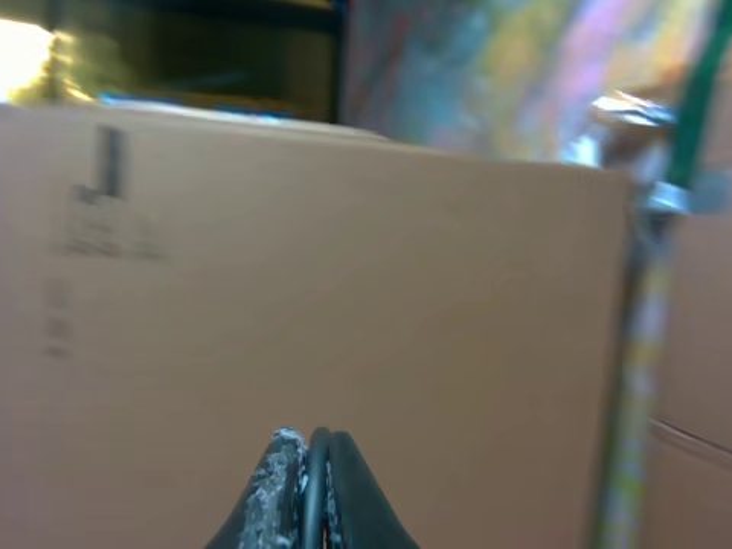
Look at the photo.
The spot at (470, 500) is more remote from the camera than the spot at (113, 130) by 158 millimeters.
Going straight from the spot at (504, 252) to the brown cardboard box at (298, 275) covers 232 millimeters.
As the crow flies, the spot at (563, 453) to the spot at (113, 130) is 614 millimeters.
